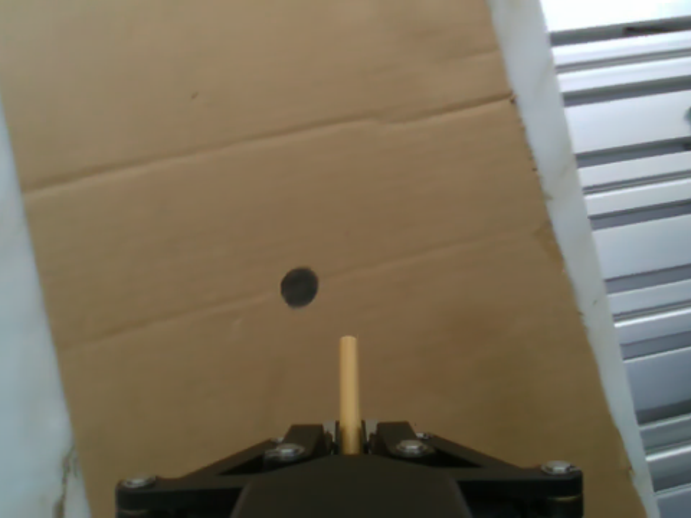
What depth does the camera see pixel x=524, y=182 at? (Unit: millimeters) Number only. Answer: 389
Are the camera and pixel x=196, y=166 less than 800mm apart? Yes or no? Answer: Yes
Tell me the distance from the camera to pixel x=272, y=416. (Unit: millimeters) Number only. Answer: 356
If I'm looking through this camera, how far away is pixel x=261, y=410? (Unit: millimeters) Number only. Answer: 355
So how far away from us is pixel x=634, y=330 in this picture? (Unit: millimeters) Number only. Answer: 393
Quick one: depth of pixel x=321, y=69? (Unit: millimeters) Number only. Answer: 382
How far would I have to move to get from pixel x=321, y=69 to pixel x=94, y=334 in a straight line? (Unit: millimeters) Number only. Answer: 196
Depth to pixel x=94, y=334, please. (Unit: millimeters) Number only. Answer: 355
